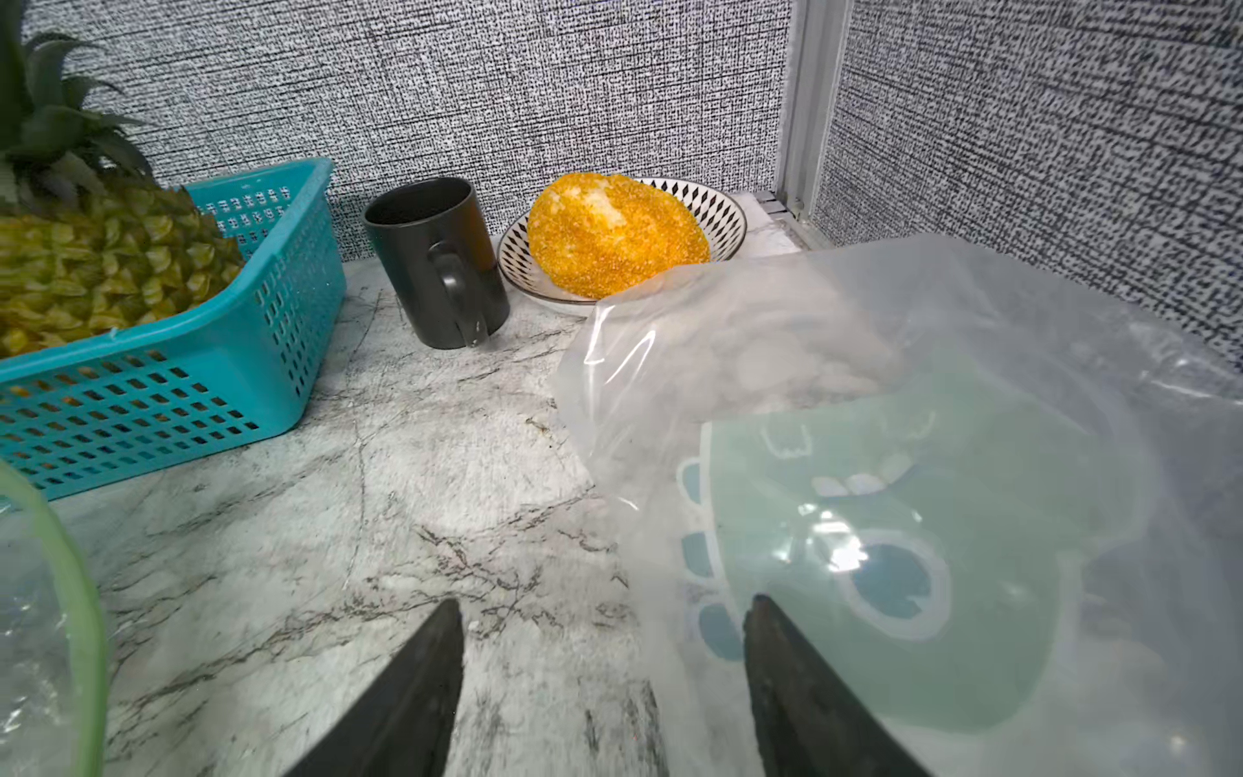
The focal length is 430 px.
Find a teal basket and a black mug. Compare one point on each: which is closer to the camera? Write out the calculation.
Teal basket: pixel (127, 403), depth ≈ 24.4 cm
Black mug: pixel (447, 214), depth ≈ 29.0 cm
Compare the depths: 24.4 < 29.0
Answer: teal basket
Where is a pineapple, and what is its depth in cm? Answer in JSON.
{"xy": [114, 254], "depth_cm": 22.4}
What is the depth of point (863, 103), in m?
0.404
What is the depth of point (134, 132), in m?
0.434
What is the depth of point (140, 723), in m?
0.187
